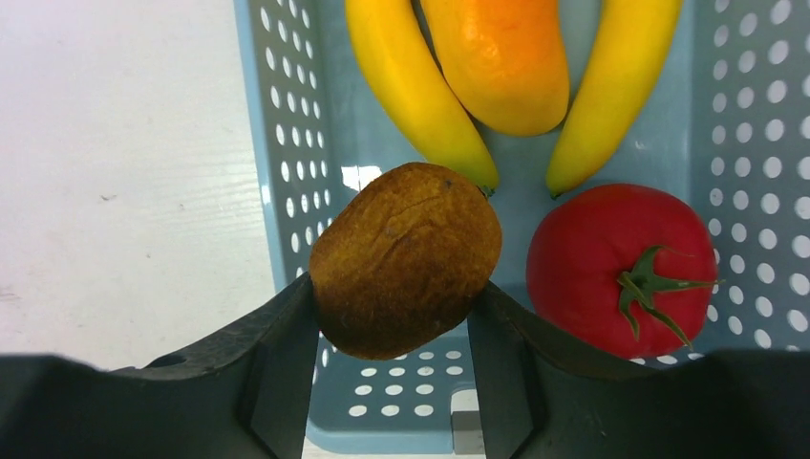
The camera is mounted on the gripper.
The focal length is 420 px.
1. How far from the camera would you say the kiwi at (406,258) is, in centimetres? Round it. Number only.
11
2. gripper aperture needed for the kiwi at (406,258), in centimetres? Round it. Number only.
6
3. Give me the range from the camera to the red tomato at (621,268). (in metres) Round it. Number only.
0.17
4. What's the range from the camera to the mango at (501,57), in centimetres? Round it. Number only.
18
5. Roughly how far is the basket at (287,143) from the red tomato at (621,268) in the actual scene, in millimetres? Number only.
149
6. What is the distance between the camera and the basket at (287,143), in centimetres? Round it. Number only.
18
